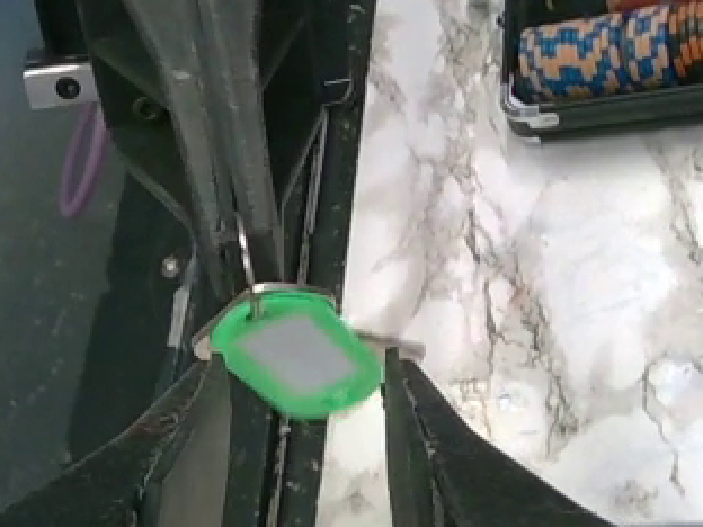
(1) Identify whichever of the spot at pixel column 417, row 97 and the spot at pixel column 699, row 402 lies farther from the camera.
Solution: The spot at pixel column 417, row 97.
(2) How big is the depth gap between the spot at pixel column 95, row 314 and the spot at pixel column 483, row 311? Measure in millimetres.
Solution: Around 93mm.
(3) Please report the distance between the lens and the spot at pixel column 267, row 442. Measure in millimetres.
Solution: Around 435mm.
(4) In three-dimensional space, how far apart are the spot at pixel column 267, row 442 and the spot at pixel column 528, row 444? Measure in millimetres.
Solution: Around 129mm.
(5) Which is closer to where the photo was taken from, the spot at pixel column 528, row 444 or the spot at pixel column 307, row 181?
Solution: The spot at pixel column 528, row 444.
